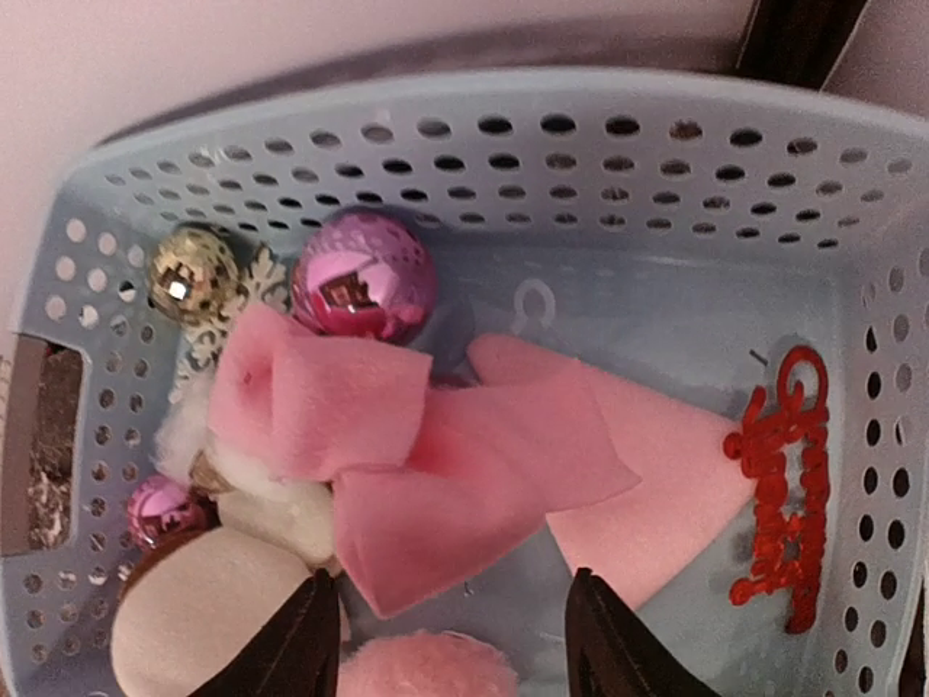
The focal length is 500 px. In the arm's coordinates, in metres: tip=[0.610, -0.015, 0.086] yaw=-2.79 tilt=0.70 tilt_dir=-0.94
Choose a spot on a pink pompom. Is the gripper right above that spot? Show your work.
Pink pompom: at (424, 664)
Going straight down, the gripper lands at: (497, 549)
Offset right in the image ≈ -0.015 m
Offset up in the image ≈ -0.029 m
Image right, in the arm's axes = (cos(yaw), sin(yaw)) = (cos(-2.79), sin(-2.79)) = (-0.939, -0.344)
Image up, in the arm's axes = (-sin(yaw), cos(yaw)) = (0.344, -0.939)
Move = offset right × image right + offset up × image up = -0.015 × (-0.939, -0.344) + (-0.029) × (0.344, -0.939) = (0.004, 0.032) m
Target = tip + move = (0.610, -0.015) + (0.004, 0.032) = (0.614, 0.017) m
Length of the move = √(0.004² + 0.032²) = 0.032 m
Lined up (within 0.02 m)? 0.032 ≥ 0.02, so no
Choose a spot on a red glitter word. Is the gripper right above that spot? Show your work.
Red glitter word: at (762, 439)
Going straight down, the gripper lands at: (497, 549)
Offset right in the image ≈ 0.087 m
Offset up in the image ≈ 0.032 m
Image right, in the arm's axes = (cos(yaw), sin(yaw)) = (cos(-2.79), sin(-2.79)) = (-0.939, -0.344)
Image up, in the arm's axes = (-sin(yaw), cos(yaw)) = (0.344, -0.939)
Move = offset right × image right + offset up × image up = 0.087 × (-0.939, -0.344) + 0.032 × (0.344, -0.939) = (-0.071, -0.060) m
Target = tip + move = (0.610, -0.015) + (-0.071, -0.060) = (0.539, -0.075) m
Length of the move = √((-0.071)² + (-0.060)²) = 0.093 m
Lined up (within 0.02 m)? 0.093 ≥ 0.02, so no
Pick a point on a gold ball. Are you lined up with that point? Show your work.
Gold ball: at (192, 269)
Going straight down, the gripper lands at: (497, 549)
Offset right in the image ≈ -0.105 m
Offset up in the image ≈ 0.096 m
Image right, in the arm's axes = (cos(yaw), sin(yaw)) = (cos(-2.79), sin(-2.79)) = (-0.939, -0.344)
Image up, in the arm's axes = (-sin(yaw), cos(yaw)) = (0.344, -0.939)
Move = offset right × image right + offset up × image up = -0.105 × (-0.939, -0.344) + 0.096 × (0.344, -0.939) = (0.132, -0.054) m
Target = tip + move = (0.610, -0.015) + (0.132, -0.054) = (0.742, -0.069) m
Length of the move = √(0.132² + (-0.054)²) = 0.143 m
Lined up (within 0.02 m)? 0.143 ≥ 0.02, so no
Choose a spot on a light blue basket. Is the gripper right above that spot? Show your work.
Light blue basket: at (662, 225)
Going straight down, the gripper lands at: (497, 549)
Offset right in the image ≈ 0.057 m
Offset up in the image ≈ 0.097 m
Image right, in the arm's axes = (cos(yaw), sin(yaw)) = (cos(-2.79), sin(-2.79)) = (-0.939, -0.344)
Image up, in the arm's axes = (-sin(yaw), cos(yaw)) = (0.344, -0.939)
Move = offset right × image right + offset up × image up = 0.057 × (-0.939, -0.344) + 0.097 × (0.344, -0.939) = (-0.020, -0.111) m
Target = tip + move = (0.610, -0.015) + (-0.020, -0.111) = (0.590, -0.126) m
Length of the move = √((-0.020)² + (-0.111)²) = 0.113 m
Lined up (within 0.02 m)? 0.113 ≥ 0.02, so no
